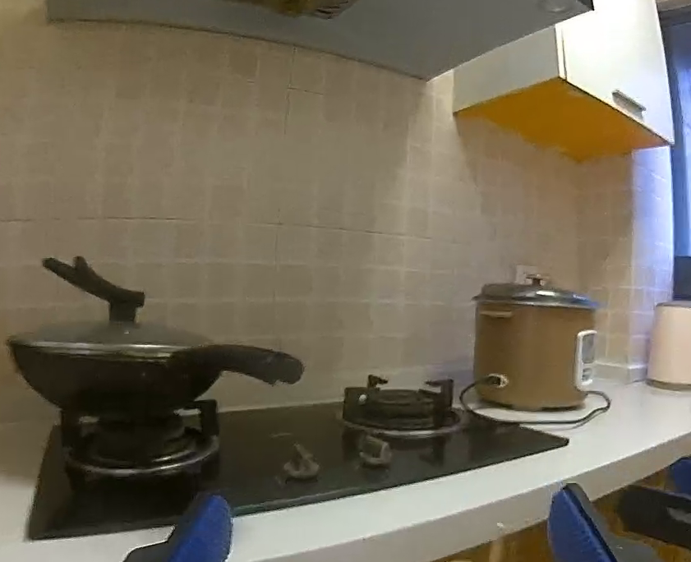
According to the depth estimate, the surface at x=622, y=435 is 731 millimeters from the camera.
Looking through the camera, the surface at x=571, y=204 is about 1461 millimeters away.
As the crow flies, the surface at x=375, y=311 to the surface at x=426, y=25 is 640 millimeters.
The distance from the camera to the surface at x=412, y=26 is 971 millimeters.
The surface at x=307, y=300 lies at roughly 1050 millimeters from the camera.
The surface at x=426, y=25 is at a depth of 958 millimeters.
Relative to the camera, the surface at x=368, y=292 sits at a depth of 1118 millimeters.
